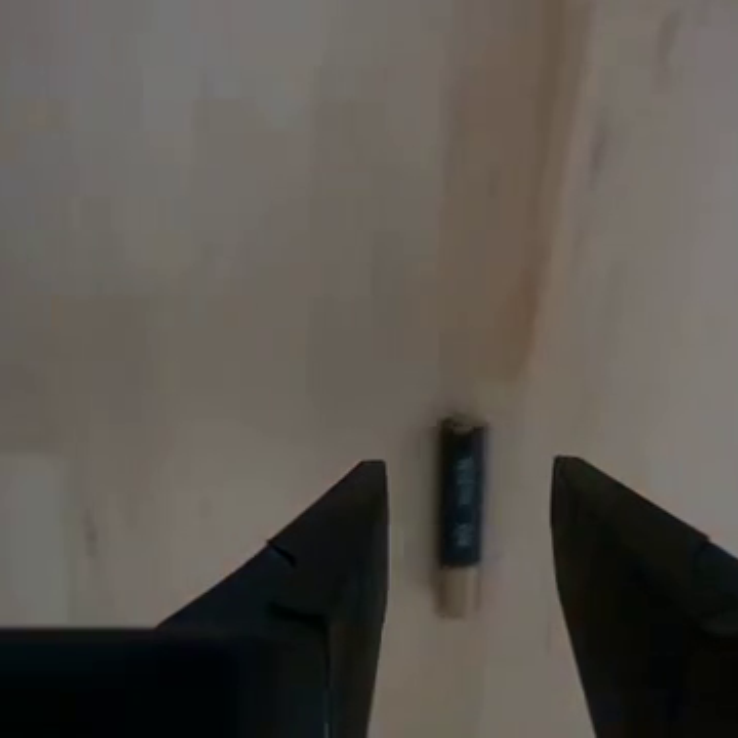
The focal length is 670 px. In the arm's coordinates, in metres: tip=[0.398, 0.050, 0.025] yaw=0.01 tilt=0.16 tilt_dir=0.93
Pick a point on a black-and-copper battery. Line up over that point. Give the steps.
Black-and-copper battery: pixel (462, 433)
Where the gripper would land: (428, 426)
Error right in the picture ≈ 0.007 m
Error up in the picture ≈ 0.000 m
Picture right, in the arm's axes = (cos(yaw), sin(yaw)) = (cos(0.01), sin(0.01)) = (1.000, 0.010)
Picture up, in the arm's axes = (-sin(yaw), cos(yaw)) = (-0.010, 1.000)
Move = error right * picture right + error up * picture up = 0.007 * (1.000, 0.010) + 0.000 * (-0.010, 1.000) = (0.007, 0.000) m
New position = tip + move = (0.398, 0.050) + (0.007, 0.000) = (0.405, 0.050) m
Length of the move = sqrt(0.007^2 + 0.000^2) = 0.007 m
Already lined up (within 0.02 m)? 0.007 < 0.02, so yes
